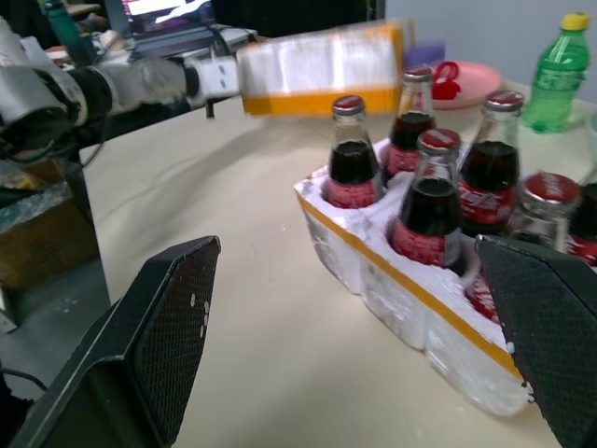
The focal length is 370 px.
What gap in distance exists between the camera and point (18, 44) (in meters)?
0.376

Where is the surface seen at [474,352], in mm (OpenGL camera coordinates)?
(116, -83, -234)

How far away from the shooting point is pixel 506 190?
0.964ft

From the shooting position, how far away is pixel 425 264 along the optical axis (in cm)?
27.5

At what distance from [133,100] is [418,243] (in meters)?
0.405

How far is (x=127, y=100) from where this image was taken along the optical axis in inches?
18.44

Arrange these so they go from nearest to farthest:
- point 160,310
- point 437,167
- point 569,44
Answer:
point 160,310 → point 437,167 → point 569,44

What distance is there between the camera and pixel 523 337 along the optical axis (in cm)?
8.0

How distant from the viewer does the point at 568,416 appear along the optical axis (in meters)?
0.066

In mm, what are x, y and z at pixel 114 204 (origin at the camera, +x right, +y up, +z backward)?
(-282, 29, -573)

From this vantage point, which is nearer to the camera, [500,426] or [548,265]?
[548,265]

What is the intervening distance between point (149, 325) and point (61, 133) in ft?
1.338

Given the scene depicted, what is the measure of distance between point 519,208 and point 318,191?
0.571 ft

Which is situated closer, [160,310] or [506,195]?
[160,310]

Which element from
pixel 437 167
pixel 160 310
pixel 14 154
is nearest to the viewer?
pixel 160 310

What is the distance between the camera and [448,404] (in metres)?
0.287

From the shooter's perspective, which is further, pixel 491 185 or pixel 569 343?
pixel 491 185

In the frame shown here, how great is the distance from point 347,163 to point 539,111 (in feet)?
1.387

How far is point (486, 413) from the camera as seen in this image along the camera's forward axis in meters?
0.277

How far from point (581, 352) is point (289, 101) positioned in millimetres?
522

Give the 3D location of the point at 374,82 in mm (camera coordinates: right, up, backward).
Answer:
(104, 183, -475)

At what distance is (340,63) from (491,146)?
0.889ft

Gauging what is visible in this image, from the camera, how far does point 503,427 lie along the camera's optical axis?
271 millimetres
